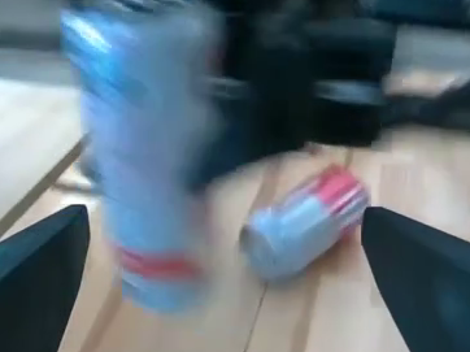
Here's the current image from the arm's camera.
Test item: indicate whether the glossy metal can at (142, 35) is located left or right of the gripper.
From what I can see, left.

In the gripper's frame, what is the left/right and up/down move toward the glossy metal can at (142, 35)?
The gripper should go 25 millimetres to the left and 44 millimetres up.

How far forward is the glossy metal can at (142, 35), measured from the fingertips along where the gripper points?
Roughly 44 millimetres.

